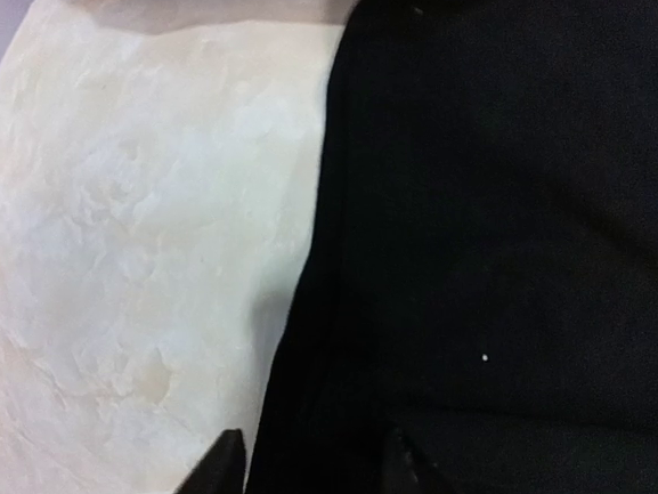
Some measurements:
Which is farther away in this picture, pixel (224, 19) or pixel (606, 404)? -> pixel (224, 19)
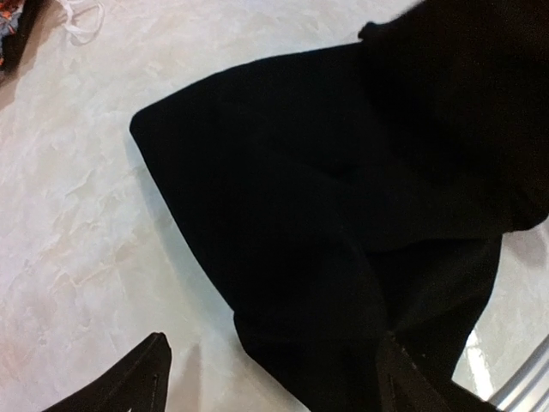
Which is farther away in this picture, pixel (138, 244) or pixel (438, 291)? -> pixel (138, 244)
